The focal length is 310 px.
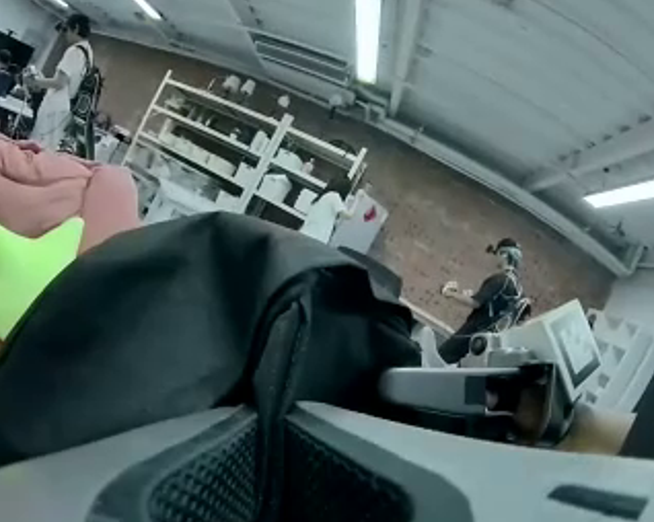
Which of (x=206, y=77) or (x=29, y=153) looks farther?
(x=206, y=77)

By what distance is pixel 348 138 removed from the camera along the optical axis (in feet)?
12.826

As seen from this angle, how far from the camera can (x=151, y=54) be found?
3.966 meters

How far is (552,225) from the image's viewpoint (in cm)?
380.9

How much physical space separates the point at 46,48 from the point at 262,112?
195.53 inches

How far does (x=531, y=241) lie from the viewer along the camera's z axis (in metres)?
3.981

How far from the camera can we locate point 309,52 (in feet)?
10.452

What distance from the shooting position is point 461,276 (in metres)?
3.994

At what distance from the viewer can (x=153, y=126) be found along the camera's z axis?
367.0 cm

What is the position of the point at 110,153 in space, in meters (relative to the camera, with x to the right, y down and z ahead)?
(-3.009, -1.554, 3.557)

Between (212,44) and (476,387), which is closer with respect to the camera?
(476,387)

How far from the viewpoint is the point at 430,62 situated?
2.707 meters

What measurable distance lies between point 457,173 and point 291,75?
2.506 m

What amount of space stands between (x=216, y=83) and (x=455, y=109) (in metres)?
3.059

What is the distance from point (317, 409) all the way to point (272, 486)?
1.34 inches

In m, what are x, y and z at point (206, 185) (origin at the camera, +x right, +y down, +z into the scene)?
(-1.475, -0.946, 3.593)

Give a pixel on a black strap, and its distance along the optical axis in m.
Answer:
(274, 407), 0.099 m

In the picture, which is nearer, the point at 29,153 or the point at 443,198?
the point at 29,153
